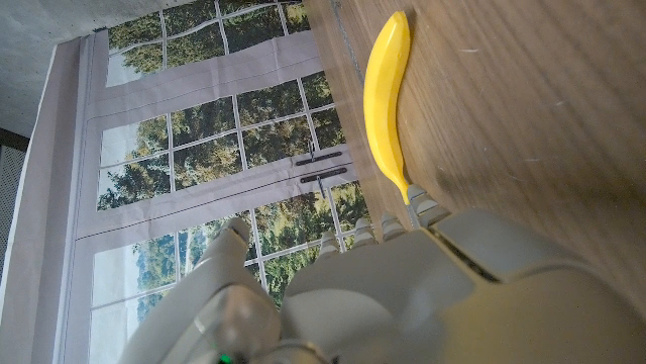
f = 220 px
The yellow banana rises 3.1 centimetres from the table.
